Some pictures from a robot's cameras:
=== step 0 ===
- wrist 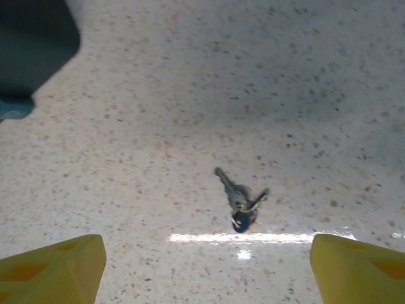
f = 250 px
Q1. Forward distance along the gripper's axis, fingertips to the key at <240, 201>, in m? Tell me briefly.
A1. 0.057 m ahead.

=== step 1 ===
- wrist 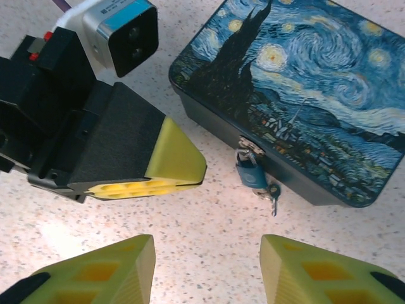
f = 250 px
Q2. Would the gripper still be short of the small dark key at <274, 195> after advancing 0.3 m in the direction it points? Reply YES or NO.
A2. NO

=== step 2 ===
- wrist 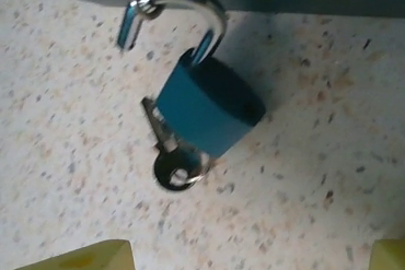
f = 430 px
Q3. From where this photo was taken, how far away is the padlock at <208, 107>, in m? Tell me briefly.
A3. About 0.101 m from the camera.

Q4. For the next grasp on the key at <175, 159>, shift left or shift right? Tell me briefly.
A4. Left, judging by the image.

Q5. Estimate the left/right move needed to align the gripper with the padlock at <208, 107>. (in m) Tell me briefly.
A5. Something like 0.010 m to the left.

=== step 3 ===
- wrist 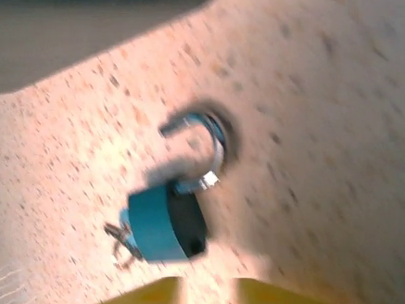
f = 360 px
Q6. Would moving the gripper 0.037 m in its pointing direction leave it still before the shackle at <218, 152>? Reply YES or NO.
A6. NO

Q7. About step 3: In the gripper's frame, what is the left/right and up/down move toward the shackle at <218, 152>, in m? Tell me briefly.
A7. Slide 0.002 m to the right and 0.033 m up.

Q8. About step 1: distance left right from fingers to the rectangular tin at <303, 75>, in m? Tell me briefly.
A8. Maybe 0.072 m to the right.

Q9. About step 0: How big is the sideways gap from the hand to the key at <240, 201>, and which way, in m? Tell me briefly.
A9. Roughly 0.021 m to the right.

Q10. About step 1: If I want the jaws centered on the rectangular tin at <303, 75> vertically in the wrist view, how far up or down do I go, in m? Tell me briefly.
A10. 0.044 m up relative to the gripper axis.

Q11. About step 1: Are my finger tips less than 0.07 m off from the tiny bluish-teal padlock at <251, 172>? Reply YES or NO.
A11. NO

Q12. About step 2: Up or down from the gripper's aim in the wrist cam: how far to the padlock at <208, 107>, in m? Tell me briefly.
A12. Around 0.026 m up, I think.

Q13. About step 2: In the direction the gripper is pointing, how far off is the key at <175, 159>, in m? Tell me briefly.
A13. 0.040 m more.

